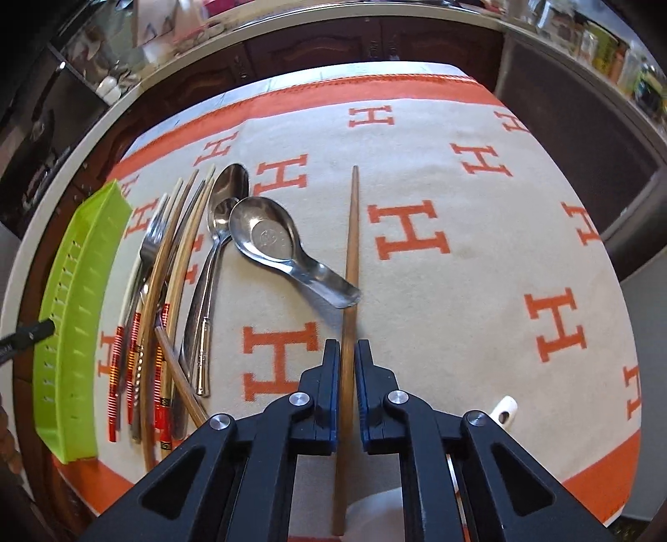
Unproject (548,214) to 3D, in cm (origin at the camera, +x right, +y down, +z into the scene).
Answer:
(16.2, -5.7, 15.1)

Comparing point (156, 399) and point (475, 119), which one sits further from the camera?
point (475, 119)

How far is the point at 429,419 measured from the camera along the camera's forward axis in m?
0.067

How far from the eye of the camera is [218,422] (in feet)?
0.210

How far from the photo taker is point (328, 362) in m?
0.102

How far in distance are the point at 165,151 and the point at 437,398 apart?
1.388ft

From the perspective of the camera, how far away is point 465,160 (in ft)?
0.590

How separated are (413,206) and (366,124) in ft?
0.381

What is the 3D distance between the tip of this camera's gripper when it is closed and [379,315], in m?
0.028

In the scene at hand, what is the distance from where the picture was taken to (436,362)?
0.123 m

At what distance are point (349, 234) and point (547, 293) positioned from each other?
0.137 m

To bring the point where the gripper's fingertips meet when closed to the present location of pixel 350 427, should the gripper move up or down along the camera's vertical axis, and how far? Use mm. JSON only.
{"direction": "down", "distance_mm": 34}

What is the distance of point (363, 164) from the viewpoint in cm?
18.6

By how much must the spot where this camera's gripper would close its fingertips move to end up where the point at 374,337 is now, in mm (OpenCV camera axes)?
(15, -9, 3)

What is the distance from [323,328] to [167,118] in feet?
2.943

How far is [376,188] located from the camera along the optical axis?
0.572ft

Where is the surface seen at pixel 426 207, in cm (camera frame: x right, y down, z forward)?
(5.5, -5.3, 16.3)

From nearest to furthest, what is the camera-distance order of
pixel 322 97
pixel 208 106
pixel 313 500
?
pixel 313 500 < pixel 322 97 < pixel 208 106

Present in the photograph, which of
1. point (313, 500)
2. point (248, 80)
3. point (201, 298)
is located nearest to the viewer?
point (313, 500)

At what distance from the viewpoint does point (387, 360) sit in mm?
127

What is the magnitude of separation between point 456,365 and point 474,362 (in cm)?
1.0

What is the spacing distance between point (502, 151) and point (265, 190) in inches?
8.58

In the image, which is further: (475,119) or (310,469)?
(475,119)

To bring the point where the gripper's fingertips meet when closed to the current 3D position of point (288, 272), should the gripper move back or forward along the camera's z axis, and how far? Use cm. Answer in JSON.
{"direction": "forward", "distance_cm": 2.2}

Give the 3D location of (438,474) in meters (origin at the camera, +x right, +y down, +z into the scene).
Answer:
(0.022, 0.045, 0.046)

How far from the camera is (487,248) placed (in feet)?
0.477

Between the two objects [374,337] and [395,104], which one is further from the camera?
[395,104]
